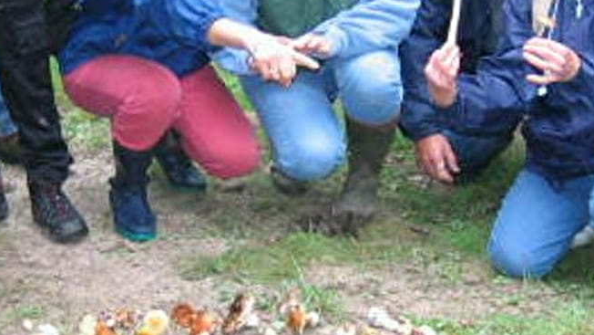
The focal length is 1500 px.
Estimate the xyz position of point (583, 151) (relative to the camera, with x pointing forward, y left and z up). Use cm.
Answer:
(473, -90, 5)

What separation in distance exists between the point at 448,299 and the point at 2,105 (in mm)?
1962

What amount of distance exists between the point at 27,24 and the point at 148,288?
0.94 meters

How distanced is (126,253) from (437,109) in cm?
112

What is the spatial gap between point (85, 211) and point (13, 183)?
0.35 metres

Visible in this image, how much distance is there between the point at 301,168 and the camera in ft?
16.3

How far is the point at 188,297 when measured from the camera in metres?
4.52

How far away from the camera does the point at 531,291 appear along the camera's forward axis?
4630 mm

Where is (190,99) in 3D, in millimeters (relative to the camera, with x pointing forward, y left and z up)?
(5017, 355, 229)

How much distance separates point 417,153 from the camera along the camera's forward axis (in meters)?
5.36

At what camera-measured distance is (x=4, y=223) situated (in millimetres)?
5050

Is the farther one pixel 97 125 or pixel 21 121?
pixel 97 125

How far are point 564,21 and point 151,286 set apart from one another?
1.52 metres

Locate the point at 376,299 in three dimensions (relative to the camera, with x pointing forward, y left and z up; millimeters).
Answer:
(4523, -240, -397)

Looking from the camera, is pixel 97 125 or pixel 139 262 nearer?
pixel 139 262

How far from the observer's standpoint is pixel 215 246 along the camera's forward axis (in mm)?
4911

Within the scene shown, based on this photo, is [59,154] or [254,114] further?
[254,114]

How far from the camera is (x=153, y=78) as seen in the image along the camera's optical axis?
4.88 meters

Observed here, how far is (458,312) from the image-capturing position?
4.48 m

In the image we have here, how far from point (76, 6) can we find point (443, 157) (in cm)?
131

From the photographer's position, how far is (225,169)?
504 centimetres
